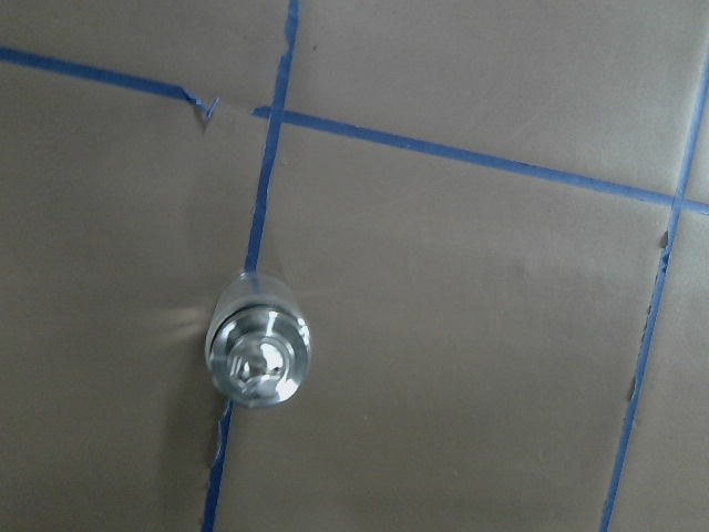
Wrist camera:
Input: Between the point at column 229, row 55 and the point at column 591, row 327, which is at greater depth? Reply in plain English.
Output: Between the point at column 229, row 55 and the point at column 591, row 327, the object deeper in the scene is the point at column 591, row 327.
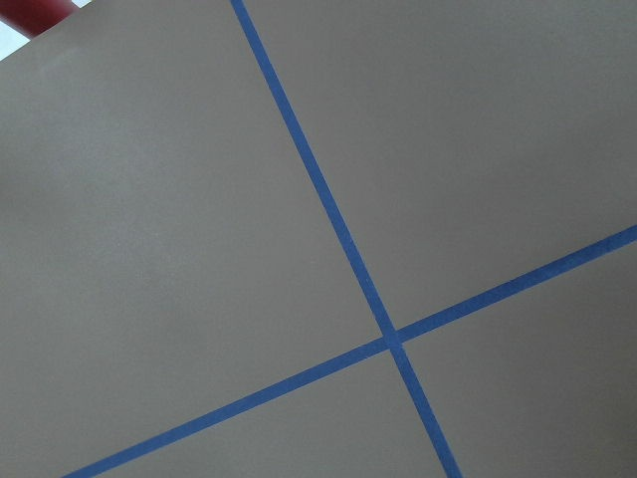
Input: Between the point at column 333, row 306 and the point at column 108, row 109, which is at greater depth? Reply in plain English.
Output: Between the point at column 333, row 306 and the point at column 108, row 109, the object deeper in the scene is the point at column 108, row 109.
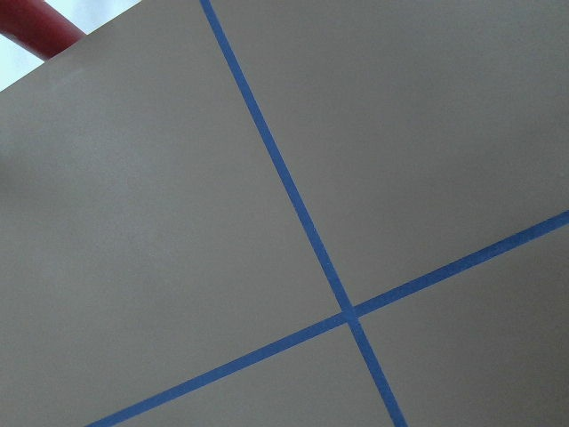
Input: Between the point at column 215, row 149 and the point at column 533, row 125, which is at greater depth? Reply in plain English.
Output: Between the point at column 215, row 149 and the point at column 533, row 125, the object deeper in the scene is the point at column 215, row 149.
